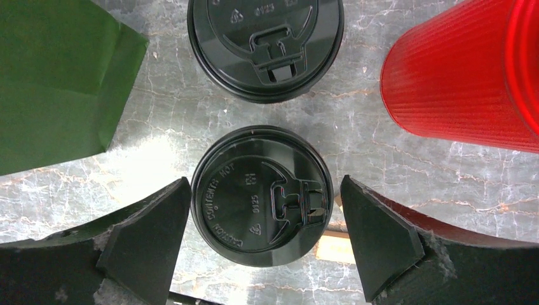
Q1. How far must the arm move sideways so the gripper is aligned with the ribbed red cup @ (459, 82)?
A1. Around 108 millimetres to the right.

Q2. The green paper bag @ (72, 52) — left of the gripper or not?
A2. yep

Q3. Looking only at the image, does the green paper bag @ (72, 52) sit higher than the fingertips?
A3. Yep.

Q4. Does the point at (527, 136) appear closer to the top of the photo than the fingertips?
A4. Yep.

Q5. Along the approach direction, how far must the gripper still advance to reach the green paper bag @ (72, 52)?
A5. About 66 millimetres along the axis.

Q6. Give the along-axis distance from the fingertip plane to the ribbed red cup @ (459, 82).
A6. 46 millimetres in the pointing direction.

